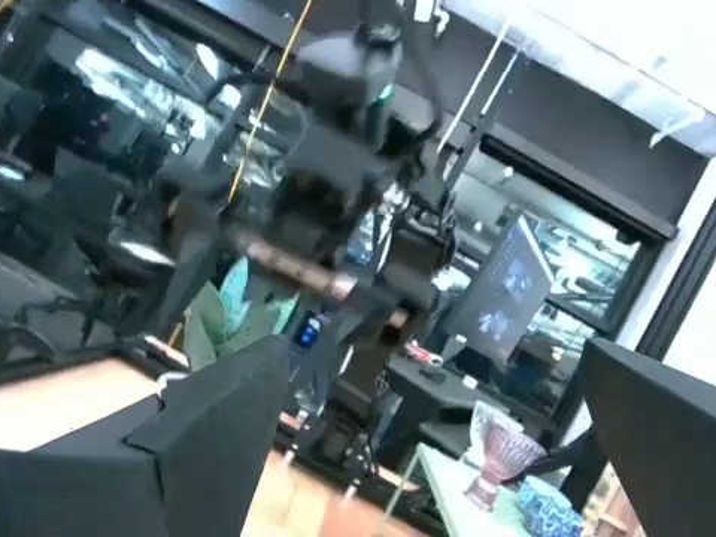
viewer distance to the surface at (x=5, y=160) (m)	2.13
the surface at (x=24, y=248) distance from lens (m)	3.34
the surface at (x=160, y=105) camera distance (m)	3.34
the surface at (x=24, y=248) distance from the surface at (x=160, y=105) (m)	1.32
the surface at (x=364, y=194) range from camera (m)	0.29
